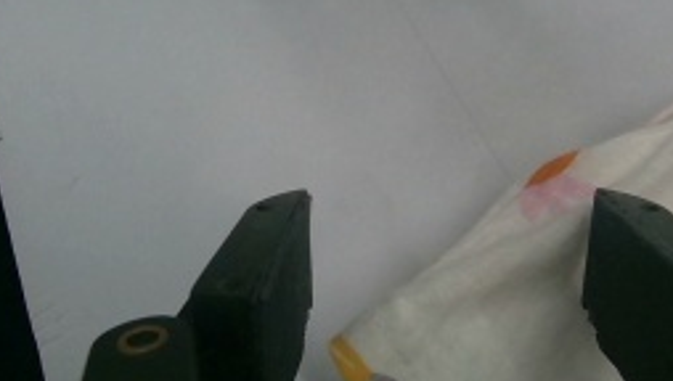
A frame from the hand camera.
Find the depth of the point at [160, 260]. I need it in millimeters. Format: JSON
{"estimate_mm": 134}
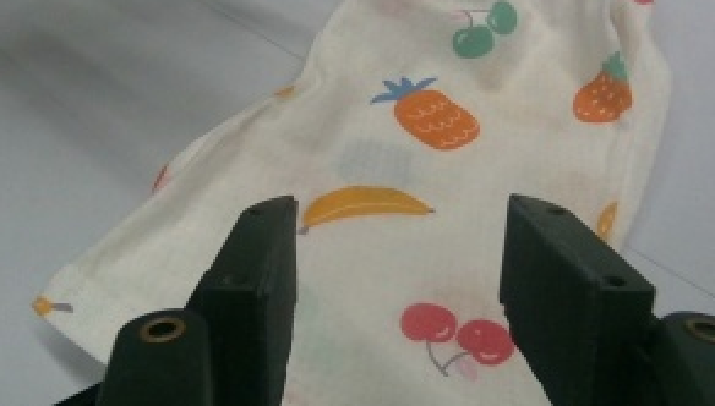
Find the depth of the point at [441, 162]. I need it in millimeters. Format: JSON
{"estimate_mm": 204}
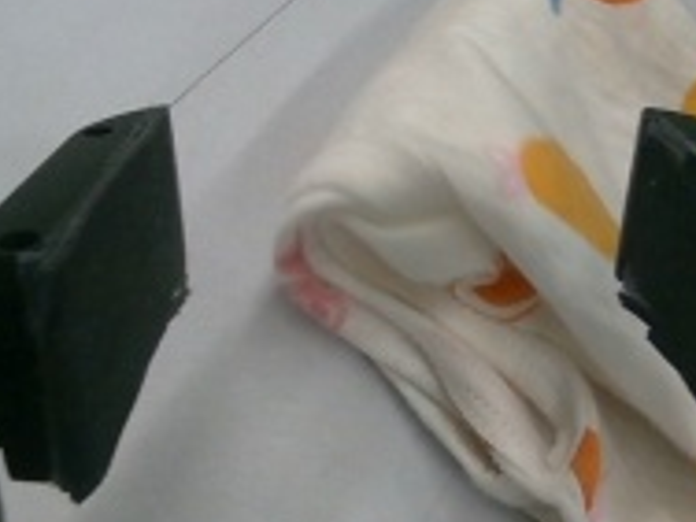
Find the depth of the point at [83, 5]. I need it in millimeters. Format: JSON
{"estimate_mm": 177}
